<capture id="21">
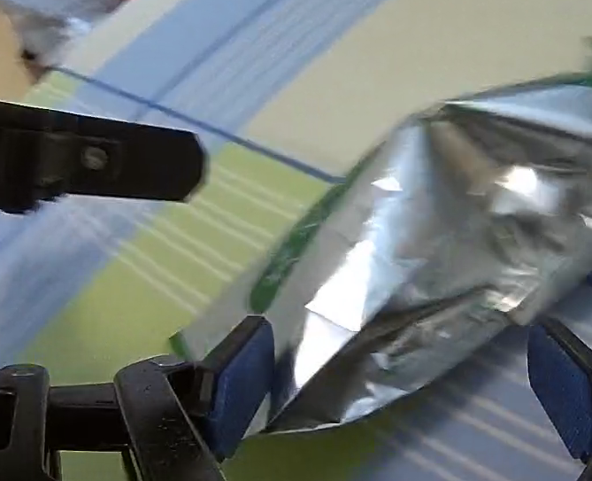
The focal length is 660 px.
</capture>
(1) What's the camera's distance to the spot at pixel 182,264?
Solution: about 0.257 m
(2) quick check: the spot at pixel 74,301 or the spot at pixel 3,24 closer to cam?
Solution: the spot at pixel 74,301
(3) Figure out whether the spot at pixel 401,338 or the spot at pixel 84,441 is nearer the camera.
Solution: the spot at pixel 84,441
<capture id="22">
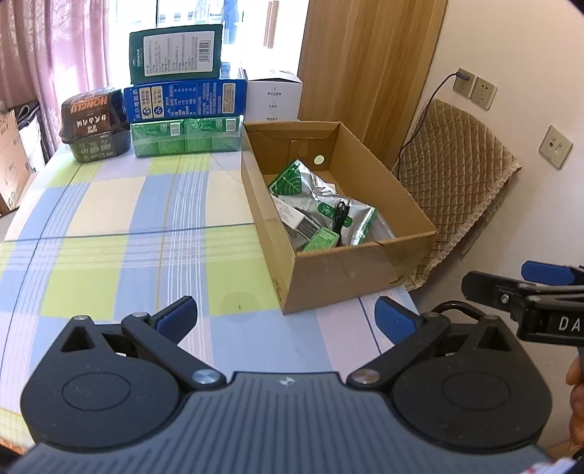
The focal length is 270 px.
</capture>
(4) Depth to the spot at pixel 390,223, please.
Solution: about 0.435 m
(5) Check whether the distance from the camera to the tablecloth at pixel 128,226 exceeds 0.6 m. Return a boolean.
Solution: false
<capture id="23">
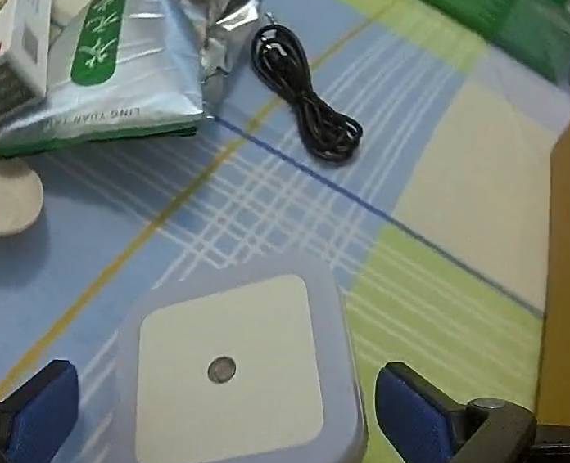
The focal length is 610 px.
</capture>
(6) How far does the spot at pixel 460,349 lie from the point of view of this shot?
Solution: about 0.237 m
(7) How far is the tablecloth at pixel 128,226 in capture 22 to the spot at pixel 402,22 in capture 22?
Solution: about 0.959 m
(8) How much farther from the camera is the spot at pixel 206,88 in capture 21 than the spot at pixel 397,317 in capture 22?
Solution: 0.226 m
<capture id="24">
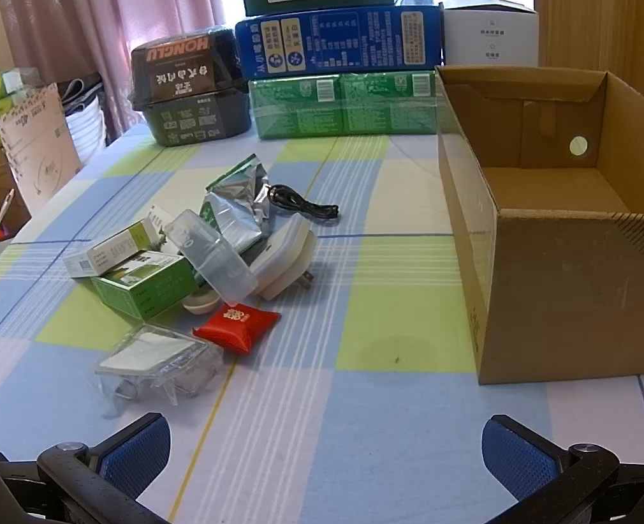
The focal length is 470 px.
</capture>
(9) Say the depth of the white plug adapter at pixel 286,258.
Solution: about 0.366 m
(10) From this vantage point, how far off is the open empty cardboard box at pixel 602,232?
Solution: about 0.218 m
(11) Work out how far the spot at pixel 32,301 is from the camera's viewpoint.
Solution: about 0.449 m
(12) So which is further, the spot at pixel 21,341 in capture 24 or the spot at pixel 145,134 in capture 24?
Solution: the spot at pixel 145,134 in capture 24
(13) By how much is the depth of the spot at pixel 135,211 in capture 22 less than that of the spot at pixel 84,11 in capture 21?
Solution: 0.562 m
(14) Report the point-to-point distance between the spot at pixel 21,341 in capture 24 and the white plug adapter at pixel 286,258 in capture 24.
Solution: about 0.278 m
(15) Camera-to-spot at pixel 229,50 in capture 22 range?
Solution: about 1.671 m
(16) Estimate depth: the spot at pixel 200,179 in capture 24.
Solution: about 0.623 m
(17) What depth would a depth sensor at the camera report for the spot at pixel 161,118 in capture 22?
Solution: about 0.534 m
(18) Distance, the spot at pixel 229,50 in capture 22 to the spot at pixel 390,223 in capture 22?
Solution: about 1.921 m
